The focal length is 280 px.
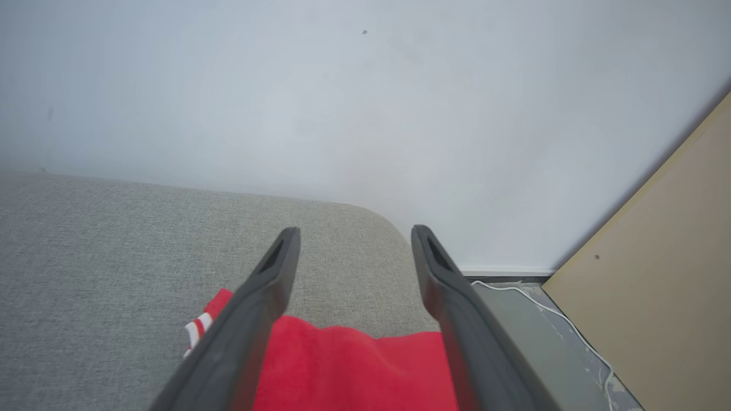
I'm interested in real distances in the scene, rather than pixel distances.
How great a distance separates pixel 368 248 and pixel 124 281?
234 millimetres

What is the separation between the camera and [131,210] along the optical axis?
24.8 cm

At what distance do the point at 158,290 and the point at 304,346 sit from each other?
4.41 inches

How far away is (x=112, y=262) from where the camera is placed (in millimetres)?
199

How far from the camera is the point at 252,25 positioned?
1.087 feet

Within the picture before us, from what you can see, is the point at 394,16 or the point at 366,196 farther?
the point at 366,196

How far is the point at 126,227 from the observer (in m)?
0.231

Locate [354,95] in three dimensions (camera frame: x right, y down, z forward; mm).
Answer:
(-13, -163, 418)

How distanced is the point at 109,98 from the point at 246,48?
178 millimetres

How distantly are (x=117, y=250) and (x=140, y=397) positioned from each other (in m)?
0.115

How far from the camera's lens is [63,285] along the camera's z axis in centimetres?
17.2

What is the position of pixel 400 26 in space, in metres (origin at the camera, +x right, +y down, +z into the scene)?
(0.050, -0.241, 0.375)

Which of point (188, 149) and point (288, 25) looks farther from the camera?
point (188, 149)

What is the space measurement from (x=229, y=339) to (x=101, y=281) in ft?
0.633

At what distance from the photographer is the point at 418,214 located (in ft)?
1.999

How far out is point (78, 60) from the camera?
0.983ft

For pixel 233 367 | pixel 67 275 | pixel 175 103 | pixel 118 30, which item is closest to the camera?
pixel 233 367

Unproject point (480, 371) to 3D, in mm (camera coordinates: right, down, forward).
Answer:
(25, 36, 60)

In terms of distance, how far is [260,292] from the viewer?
0.252 ft

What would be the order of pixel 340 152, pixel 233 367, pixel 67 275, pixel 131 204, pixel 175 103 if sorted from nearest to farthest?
pixel 233 367
pixel 67 275
pixel 131 204
pixel 175 103
pixel 340 152

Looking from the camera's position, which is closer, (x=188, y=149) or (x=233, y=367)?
(x=233, y=367)

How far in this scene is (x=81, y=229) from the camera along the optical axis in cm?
21.1

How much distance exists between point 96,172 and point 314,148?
0.307m
